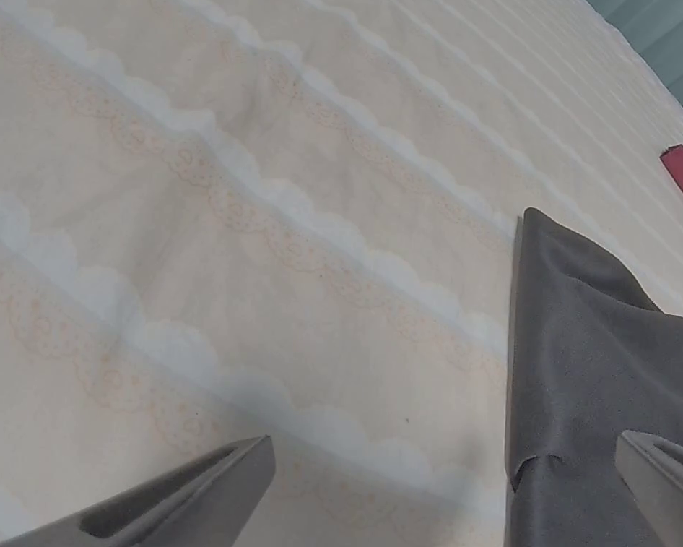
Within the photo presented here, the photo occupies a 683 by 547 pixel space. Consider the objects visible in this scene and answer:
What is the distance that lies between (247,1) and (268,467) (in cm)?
24.4

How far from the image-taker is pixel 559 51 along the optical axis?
41.2cm

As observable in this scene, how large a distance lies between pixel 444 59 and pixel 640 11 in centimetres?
147.1

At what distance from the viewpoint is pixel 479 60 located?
288mm

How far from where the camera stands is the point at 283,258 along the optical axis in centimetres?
14.9

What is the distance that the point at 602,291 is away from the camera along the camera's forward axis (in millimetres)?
193

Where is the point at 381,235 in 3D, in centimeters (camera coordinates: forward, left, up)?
(17.1, -1.8, 1.8)

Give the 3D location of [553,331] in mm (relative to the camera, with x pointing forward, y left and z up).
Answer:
(162, -102, -30)

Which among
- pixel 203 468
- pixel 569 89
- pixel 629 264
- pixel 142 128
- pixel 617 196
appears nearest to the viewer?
pixel 203 468

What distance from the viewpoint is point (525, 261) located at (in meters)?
0.191

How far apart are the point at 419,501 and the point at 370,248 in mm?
105

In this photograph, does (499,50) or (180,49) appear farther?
(499,50)

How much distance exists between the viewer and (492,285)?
0.185 meters

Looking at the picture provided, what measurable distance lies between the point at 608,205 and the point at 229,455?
0.349 metres

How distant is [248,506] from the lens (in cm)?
9.1

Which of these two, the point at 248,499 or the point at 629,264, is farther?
the point at 629,264

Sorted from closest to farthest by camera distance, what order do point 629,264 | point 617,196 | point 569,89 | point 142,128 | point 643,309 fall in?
point 142,128 → point 643,309 → point 629,264 → point 617,196 → point 569,89

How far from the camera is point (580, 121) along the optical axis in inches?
13.15

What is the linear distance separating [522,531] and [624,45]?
4.069 ft

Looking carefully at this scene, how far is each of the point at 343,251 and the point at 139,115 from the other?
0.345 feet

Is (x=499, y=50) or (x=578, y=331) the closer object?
(x=578, y=331)

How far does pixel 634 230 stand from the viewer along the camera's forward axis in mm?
287

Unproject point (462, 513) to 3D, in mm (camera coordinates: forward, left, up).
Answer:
(127, -43, -95)
